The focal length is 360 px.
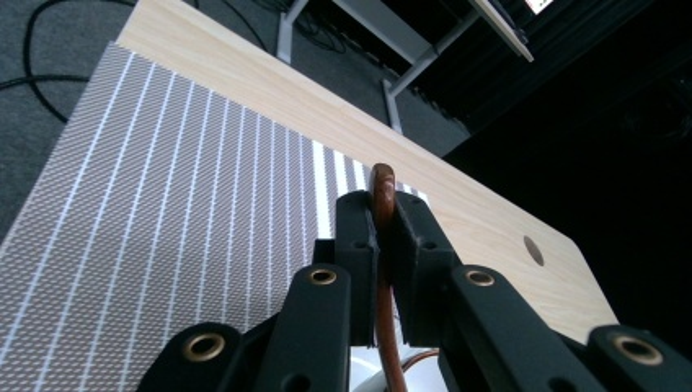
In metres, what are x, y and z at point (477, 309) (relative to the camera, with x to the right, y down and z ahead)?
(0.023, 0.019, 0.061)

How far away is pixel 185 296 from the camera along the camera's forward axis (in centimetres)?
17.2

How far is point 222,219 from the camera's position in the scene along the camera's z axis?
20.8 centimetres

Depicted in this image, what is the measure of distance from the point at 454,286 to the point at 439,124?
8.721 ft

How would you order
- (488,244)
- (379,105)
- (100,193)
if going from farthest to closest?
(379,105)
(488,244)
(100,193)

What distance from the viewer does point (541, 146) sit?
156.0 centimetres

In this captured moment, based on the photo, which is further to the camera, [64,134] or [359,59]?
[359,59]

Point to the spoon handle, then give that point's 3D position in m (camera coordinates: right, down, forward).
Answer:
(381, 190), at (0.009, -0.002, 0.096)

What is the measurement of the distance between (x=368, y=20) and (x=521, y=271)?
5.820 feet

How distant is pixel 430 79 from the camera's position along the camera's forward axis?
2.551 meters

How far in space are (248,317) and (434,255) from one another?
0.141m

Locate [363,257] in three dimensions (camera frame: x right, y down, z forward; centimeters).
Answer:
(0.4, 1.3, 7.8)

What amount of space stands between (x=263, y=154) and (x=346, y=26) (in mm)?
2262

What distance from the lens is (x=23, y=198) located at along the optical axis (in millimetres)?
725

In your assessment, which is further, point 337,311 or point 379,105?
point 379,105

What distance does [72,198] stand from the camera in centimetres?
16.2

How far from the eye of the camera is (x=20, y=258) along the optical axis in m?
0.139

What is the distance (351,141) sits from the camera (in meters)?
0.348
